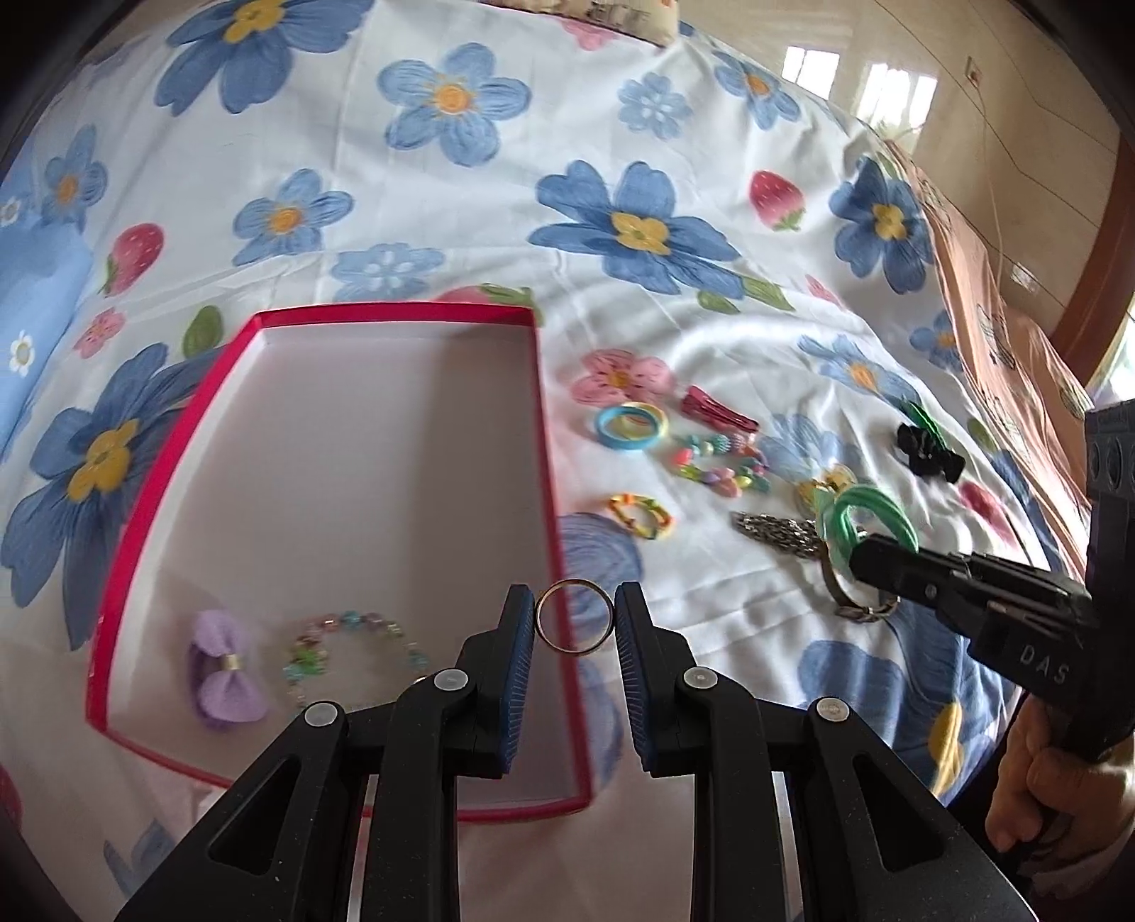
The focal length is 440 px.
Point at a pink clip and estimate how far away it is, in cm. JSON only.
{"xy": [699, 405], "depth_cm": 29.8}
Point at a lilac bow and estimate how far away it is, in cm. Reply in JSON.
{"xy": [226, 696], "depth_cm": 11.4}
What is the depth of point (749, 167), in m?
0.50
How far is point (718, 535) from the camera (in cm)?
23.2
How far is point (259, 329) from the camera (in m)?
0.24
